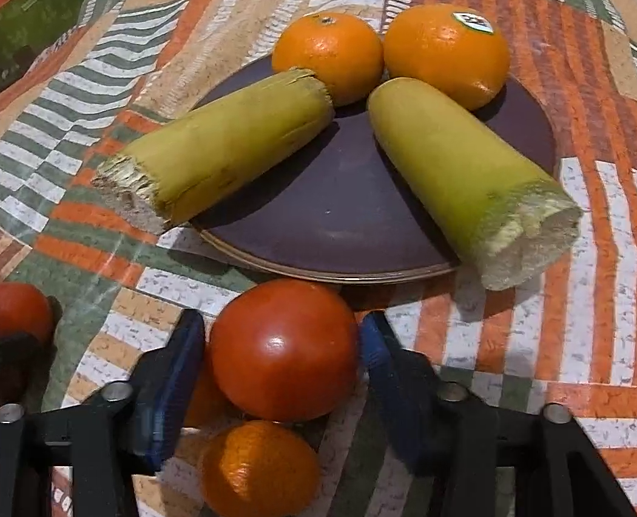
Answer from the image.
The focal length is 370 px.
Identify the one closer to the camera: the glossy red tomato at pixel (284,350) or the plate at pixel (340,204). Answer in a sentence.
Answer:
In the depth comparison of the glossy red tomato at pixel (284,350) and the plate at pixel (340,204), the closer one is the glossy red tomato.
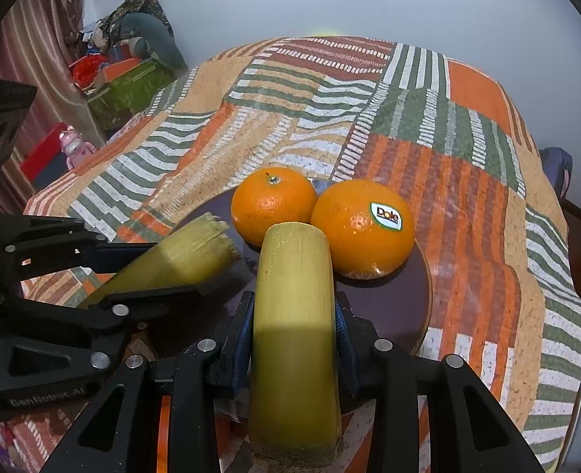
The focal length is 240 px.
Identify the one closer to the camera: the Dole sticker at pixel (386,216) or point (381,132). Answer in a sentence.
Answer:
In the depth comparison of the Dole sticker at pixel (386,216) and point (381,132), the closer one is the Dole sticker at pixel (386,216).
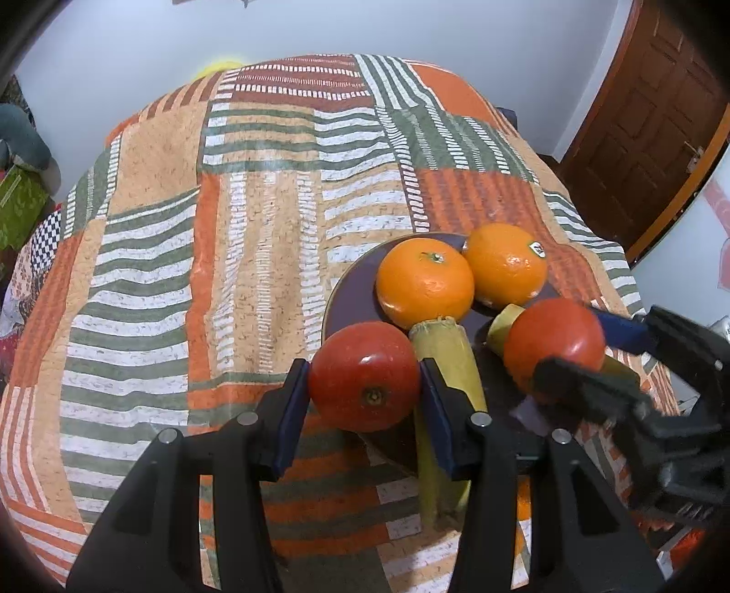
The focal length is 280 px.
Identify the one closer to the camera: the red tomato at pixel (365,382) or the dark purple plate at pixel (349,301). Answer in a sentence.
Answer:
In the depth comparison of the red tomato at pixel (365,382) and the dark purple plate at pixel (349,301), the closer one is the red tomato.
